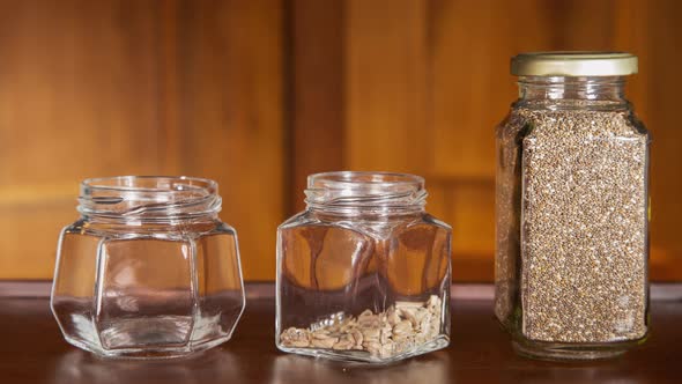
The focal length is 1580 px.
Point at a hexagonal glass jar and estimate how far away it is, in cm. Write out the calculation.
Location: (148, 268)
Edges: (56, 317), (229, 227)
Apparent span = sqrt((229 - 56)**2 + (317 - 227)**2) = 195 px
Actual span ~ 9.9 cm
Depth = focal length * actual span / apparent span = 1580 * 9.9 / 195 = 80.2 cm
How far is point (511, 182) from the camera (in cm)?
79.4
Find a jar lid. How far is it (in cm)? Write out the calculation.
Location: (573, 64)
Edges: (511, 64), (636, 64)
Apparent span = 636 - 511 = 125 px
Actual span ~ 6.1 cm
Depth = focal length * actual span / apparent span = 1580 * 6.1 / 125 = 77.1 cm
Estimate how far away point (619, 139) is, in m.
0.768
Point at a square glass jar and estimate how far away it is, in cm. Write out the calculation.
Location: (363, 271)
Edges: (356, 359), (372, 174)
Apparent span = sqrt((372 - 356)**2 + (359 - 174)**2) = 186 px
Actual span ~ 9.3 cm
Depth = focal length * actual span / apparent span = 1580 * 9.3 / 186 = 79.0 cm
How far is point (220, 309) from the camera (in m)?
0.811
